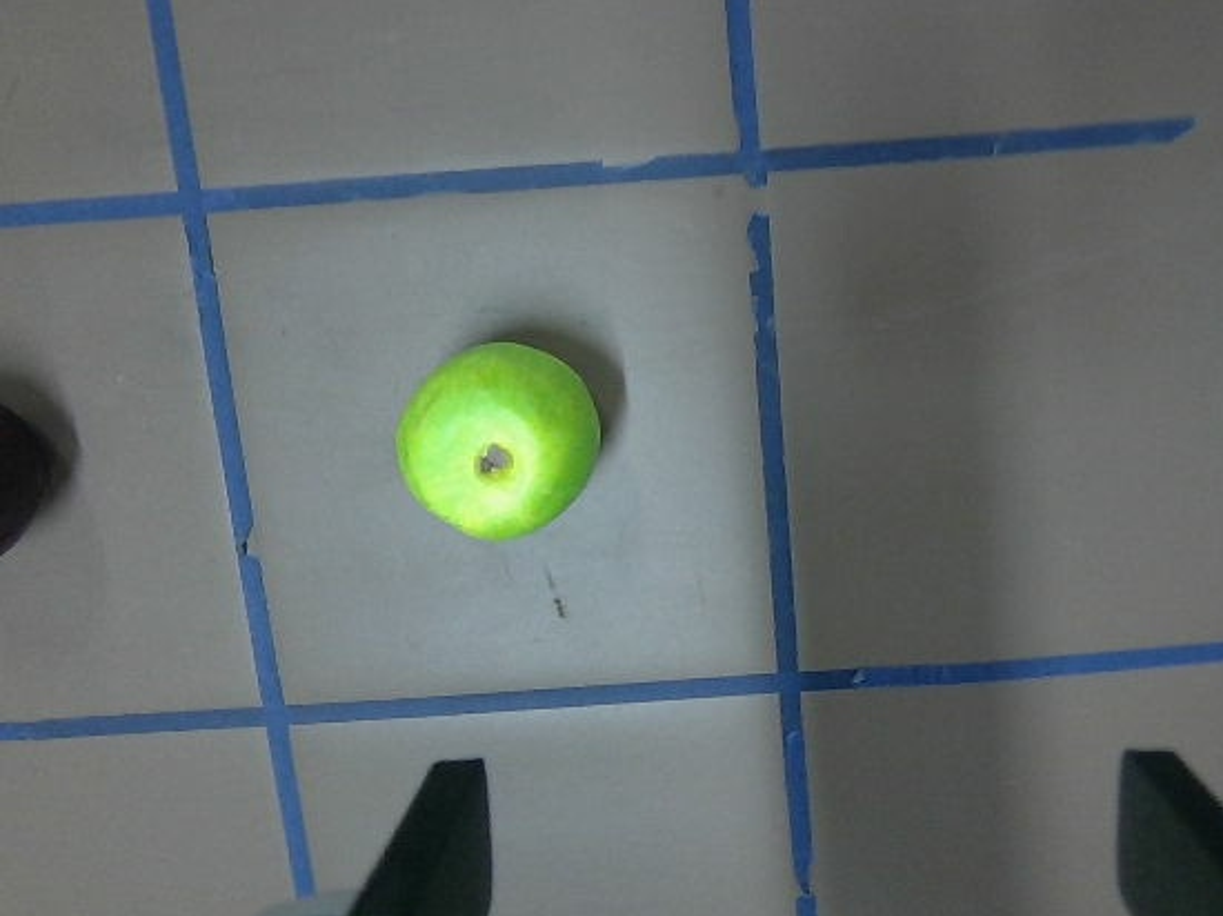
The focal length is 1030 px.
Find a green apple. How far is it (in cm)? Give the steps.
Location: (496, 441)
Edges: (430, 509), (570, 369)
Size in the image = √((570 - 430)² + (509 - 369)²) = 198 px
True size ≈ 7.7 cm
Depth = focal length × true size / size in the image = 1030 × 7.7 / 198 = 40.1 cm
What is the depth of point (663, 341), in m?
0.449
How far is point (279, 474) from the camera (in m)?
0.462
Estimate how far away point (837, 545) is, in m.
0.466
